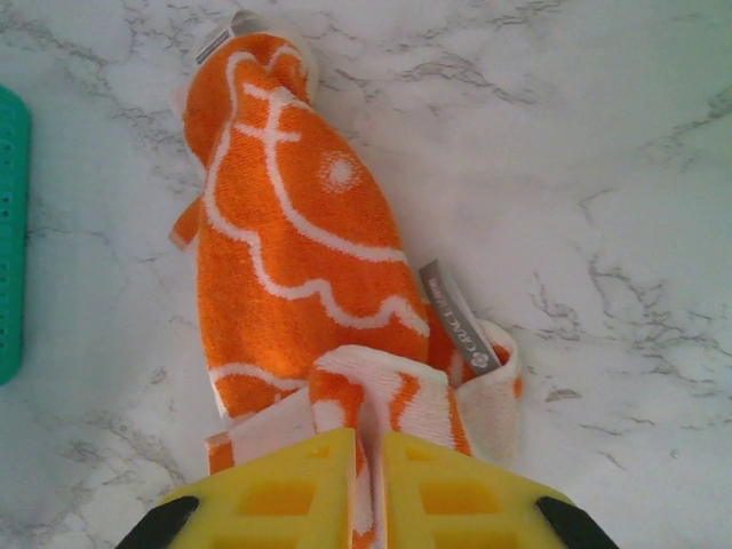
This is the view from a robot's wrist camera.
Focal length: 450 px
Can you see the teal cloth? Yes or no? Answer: no
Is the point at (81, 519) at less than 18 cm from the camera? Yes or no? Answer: no
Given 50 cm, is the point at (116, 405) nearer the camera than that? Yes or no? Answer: yes
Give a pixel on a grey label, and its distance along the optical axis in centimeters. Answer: (459, 321), 20.3 cm
